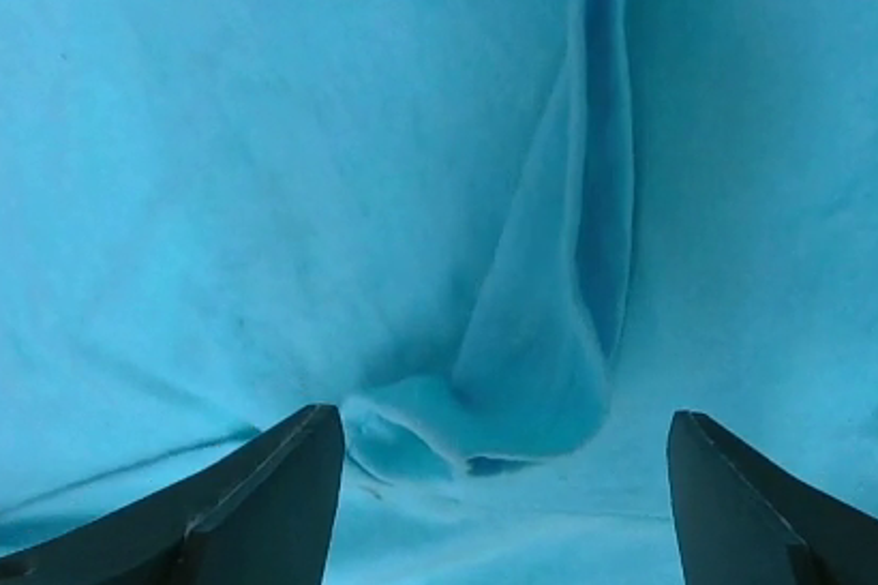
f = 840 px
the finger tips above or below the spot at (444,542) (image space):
above
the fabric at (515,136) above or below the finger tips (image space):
above
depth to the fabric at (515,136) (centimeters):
18.3
